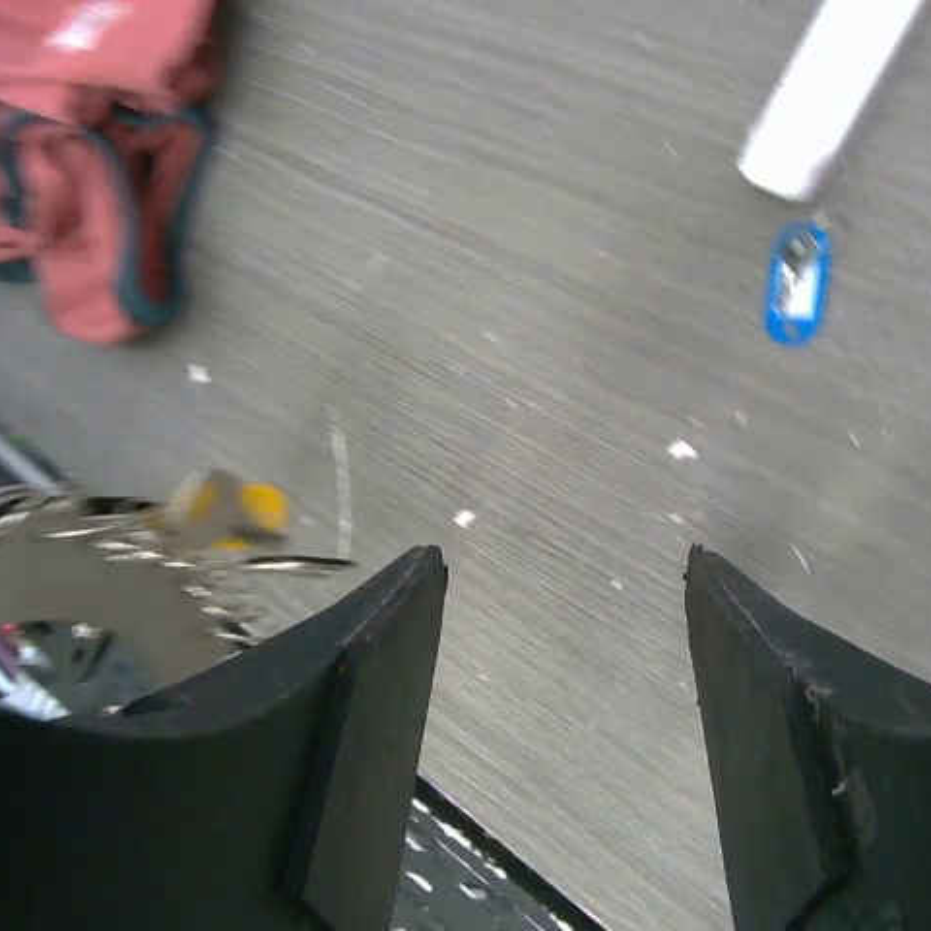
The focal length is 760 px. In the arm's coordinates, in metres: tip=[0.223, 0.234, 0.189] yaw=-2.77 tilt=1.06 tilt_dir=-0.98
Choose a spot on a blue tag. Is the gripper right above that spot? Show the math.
Blue tag: at (798, 291)
Going straight down, the gripper lands at: (726, 575)
Gap right in the image ≈ 0.034 m
Gap up in the image ≈ 0.111 m
Image right, in the arm's axes = (cos(yaw), sin(yaw)) = (cos(-2.77), sin(-2.77)) = (-0.932, -0.363)
Image up, in the arm's axes = (-sin(yaw), cos(yaw)) = (0.363, -0.932)
Move = gap right × image right + gap up × image up = 0.034 × (-0.932, -0.363) + 0.111 × (0.363, -0.932) = (0.009, -0.116) m
New position = tip + move = (0.223, 0.234) + (0.009, -0.116) = (0.232, 0.118) m
Distance to move = √(0.009² + (-0.116)²) = 0.116 m
Lined up (within 0.02 m)? 0.116 ≥ 0.02, so no
